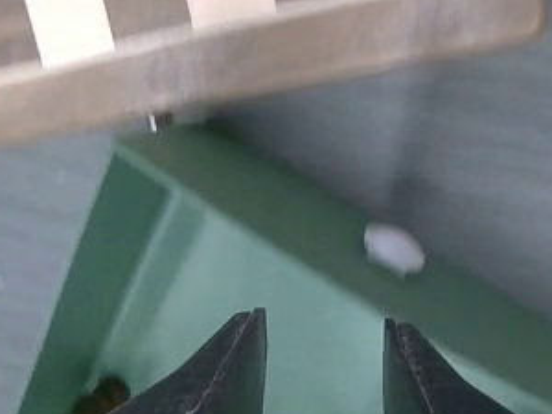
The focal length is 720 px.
Is it the point at <109, 225> or the point at <48, 227> that's farther from the camera?
The point at <48, 227> is farther.
Verify: the point at <138, 378> has smaller depth from the camera than the point at <523, 111>. Yes or no?
No.
depth of the point at <48, 100>
About 0.274 metres.
How far does the point at <24, 92> lie from the point of view of this shot?
The point at <24, 92> sits about 0.276 metres away.
For this image, determine the depth of the point at <102, 357>.
Depth: 0.316 metres.
